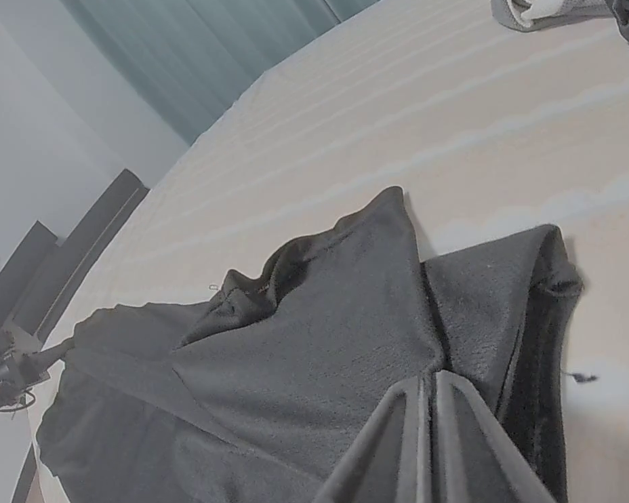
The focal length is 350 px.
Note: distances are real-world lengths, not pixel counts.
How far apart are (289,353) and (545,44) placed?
0.275 m

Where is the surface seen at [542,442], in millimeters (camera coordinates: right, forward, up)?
(61, 82, -59)

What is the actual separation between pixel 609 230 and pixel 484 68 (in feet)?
0.654

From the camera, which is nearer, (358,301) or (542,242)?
(542,242)

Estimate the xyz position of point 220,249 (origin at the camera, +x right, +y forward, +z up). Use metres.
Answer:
(-0.095, 0.364, 0.001)

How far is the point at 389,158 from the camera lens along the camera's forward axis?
0.245 meters

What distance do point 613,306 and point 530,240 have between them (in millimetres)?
37

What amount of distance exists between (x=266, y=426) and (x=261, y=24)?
183.1 centimetres

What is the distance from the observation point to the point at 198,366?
207 mm

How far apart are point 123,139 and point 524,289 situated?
2707 mm

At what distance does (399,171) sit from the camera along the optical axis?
0.739ft

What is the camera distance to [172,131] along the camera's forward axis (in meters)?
2.531

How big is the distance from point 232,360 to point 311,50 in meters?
1.054

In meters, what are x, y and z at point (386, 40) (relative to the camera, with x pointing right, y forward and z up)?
(0.101, 0.495, 0.338)

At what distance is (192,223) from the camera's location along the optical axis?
50.9cm

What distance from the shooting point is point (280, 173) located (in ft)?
1.267

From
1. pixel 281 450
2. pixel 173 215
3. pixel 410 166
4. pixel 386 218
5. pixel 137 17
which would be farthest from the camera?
pixel 137 17

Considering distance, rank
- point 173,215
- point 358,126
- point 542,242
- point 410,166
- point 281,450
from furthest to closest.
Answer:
point 173,215 → point 358,126 → point 410,166 → point 281,450 → point 542,242

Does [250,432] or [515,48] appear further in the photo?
[515,48]

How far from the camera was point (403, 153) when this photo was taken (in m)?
0.238

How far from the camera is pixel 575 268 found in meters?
0.105

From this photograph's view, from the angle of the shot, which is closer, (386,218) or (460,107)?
(386,218)

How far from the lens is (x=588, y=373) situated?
85 millimetres
